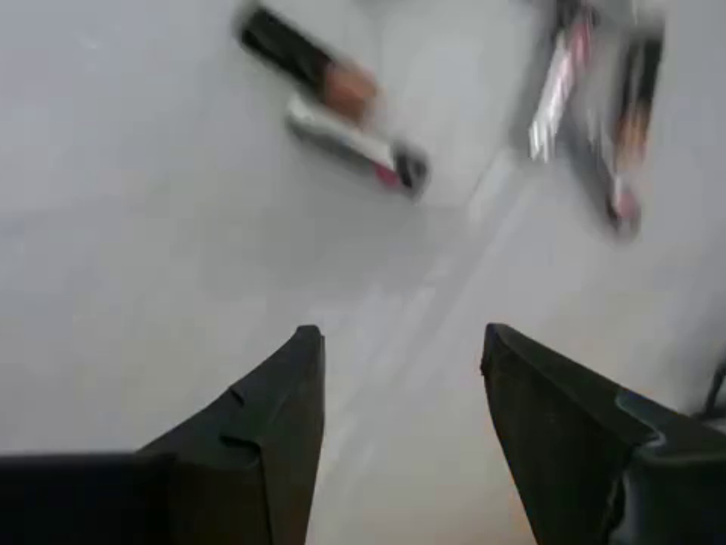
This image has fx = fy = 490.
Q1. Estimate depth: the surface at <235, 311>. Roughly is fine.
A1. 18 cm

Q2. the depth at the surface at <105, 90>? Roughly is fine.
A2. 17 cm

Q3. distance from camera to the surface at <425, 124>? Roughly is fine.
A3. 18 cm

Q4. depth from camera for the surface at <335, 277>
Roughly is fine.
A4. 18 cm

